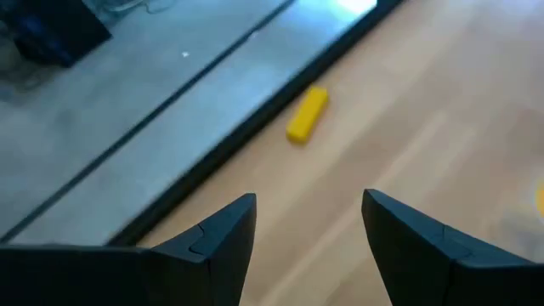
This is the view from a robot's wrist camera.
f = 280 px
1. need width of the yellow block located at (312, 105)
~0.03 m.
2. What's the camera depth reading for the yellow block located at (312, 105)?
~0.34 m.
